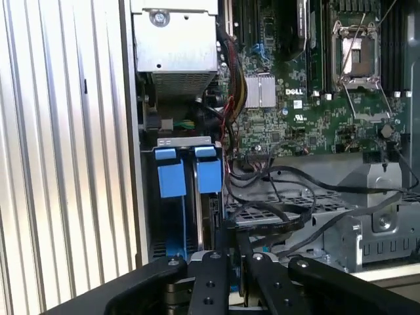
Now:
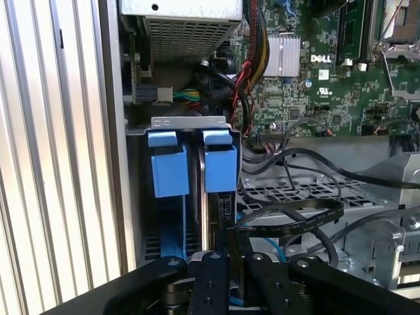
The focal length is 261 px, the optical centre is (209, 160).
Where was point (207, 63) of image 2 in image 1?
[200, 100]
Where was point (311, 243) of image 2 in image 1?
[294, 243]
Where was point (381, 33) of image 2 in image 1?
[341, 69]
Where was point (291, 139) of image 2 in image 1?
[275, 159]
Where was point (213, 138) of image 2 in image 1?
[202, 152]
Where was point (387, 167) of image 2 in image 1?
[354, 176]
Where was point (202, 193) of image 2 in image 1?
[196, 196]
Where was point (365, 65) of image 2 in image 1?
[330, 95]
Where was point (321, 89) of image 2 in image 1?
[296, 116]
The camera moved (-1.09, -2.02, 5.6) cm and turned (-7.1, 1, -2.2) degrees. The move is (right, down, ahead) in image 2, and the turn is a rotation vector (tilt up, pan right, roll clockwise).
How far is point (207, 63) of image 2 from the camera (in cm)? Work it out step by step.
Match in image 1: (200, 100)
Lens distortion: small
Without the rotation = (200, 100) rotated by (7.1, -1, 2.2) degrees = (198, 64)
Parallax in x = 198 - 207 = -9 px, too small to triangulate
Depth: about 26.4 cm
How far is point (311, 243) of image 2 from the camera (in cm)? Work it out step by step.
Match in image 1: (294, 243)
Lens distortion: small
Without the rotation = (294, 243) rotated by (7.1, -1, 2.2) degrees = (284, 211)
Parallax in y = 211 - 243 = -32 px
Pixels from centre = 211 - 160 = 51 px
Depth = (focal length * move down - pixels from centre * move ahead) / parallax = (261 * (-2.02) - 51 * 5.6) / (-32) = (-527.22 - 285.6) / (-32) = -812.82 / (-32) = 25.4 cm
